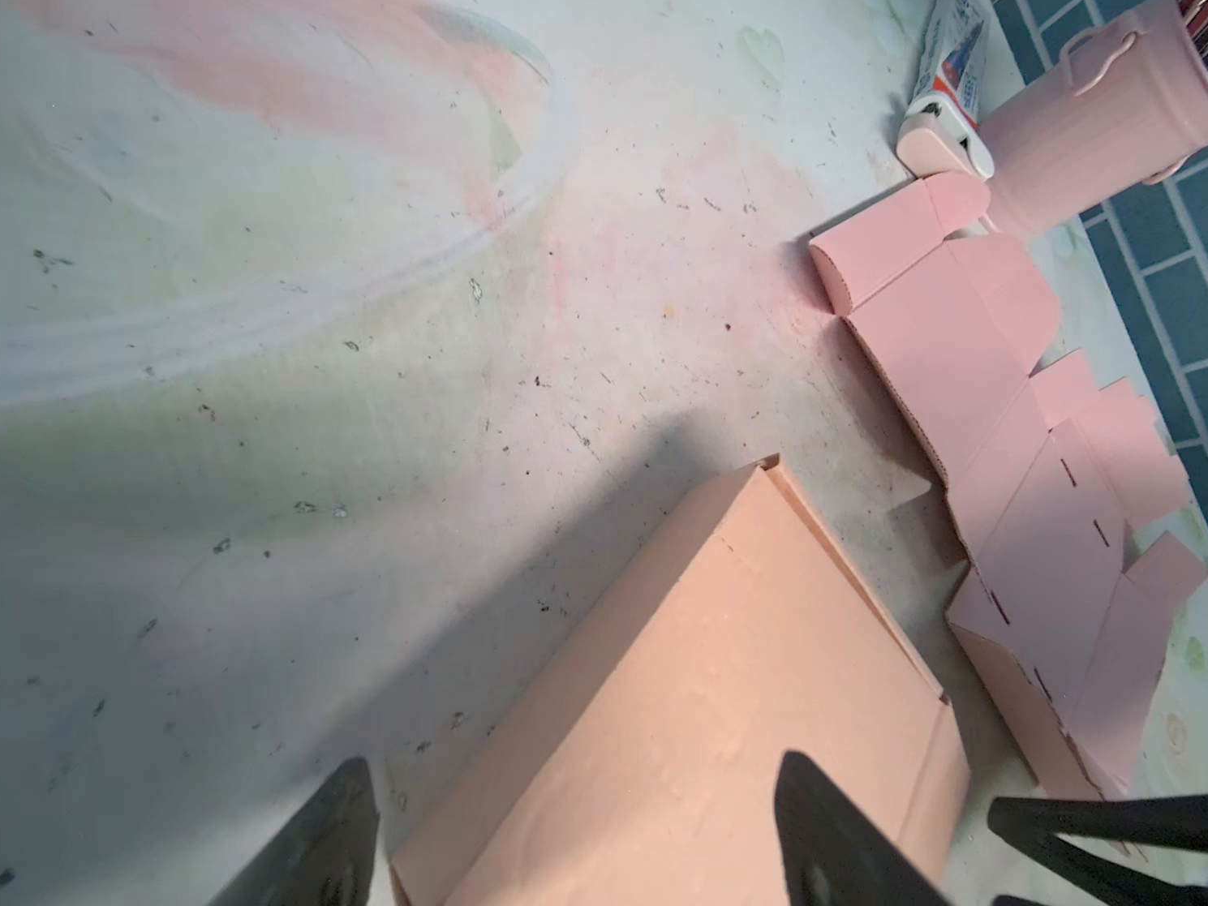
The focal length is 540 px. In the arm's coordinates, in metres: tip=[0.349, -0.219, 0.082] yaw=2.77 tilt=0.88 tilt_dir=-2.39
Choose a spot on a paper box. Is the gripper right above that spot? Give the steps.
Paper box: pixel (740, 654)
Going straight down, the gripper lands at: (443, 730)
Error right in the picture ≈ 0.071 m
Error up in the picture ≈ 0.018 m
Picture right, in the arm's axes = (cos(yaw), sin(yaw)) = (cos(2.77), sin(2.77)) = (-0.932, 0.363)
Picture up, in the arm's axes = (-sin(yaw), cos(yaw)) = (-0.363, -0.932)
Move = error right · picture right + error up · picture up = 0.071 · (-0.932, 0.363) + 0.018 · (-0.363, -0.932) = (-0.073, 0.009) m
Goal = tip + move = (0.349, -0.219) + (-0.073, 0.009) = (0.276, -0.210) m
Distance to move = √((-0.073)² + 0.009²) = 0.074 m
Lined up (within 0.02 m)? 0.074 ≥ 0.02, so no
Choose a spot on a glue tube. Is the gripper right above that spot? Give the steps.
Glue tube: pixel (940, 143)
Going straight down, the gripper lands at: (443, 730)
Error right in the picture ≈ 0.292 m
Error up in the picture ≈ 0.306 m
Picture right, in the arm's axes = (cos(yaw), sin(yaw)) = (cos(2.77), sin(2.77)) = (-0.932, 0.363)
Picture up, in the arm's axes = (-sin(yaw), cos(yaw)) = (-0.363, -0.932)
Move = error right · picture right + error up · picture up = 0.292 · (-0.932, 0.363) + 0.306 · (-0.363, -0.932) = (-0.383, -0.179) m
Goal = tip + move = (0.349, -0.219) + (-0.383, -0.179) = (-0.034, -0.398) m
Distance to move = √((-0.383)² + (-0.179)²) = 0.423 m
Lined up (within 0.02 m)? 0.423 ≥ 0.02, so no
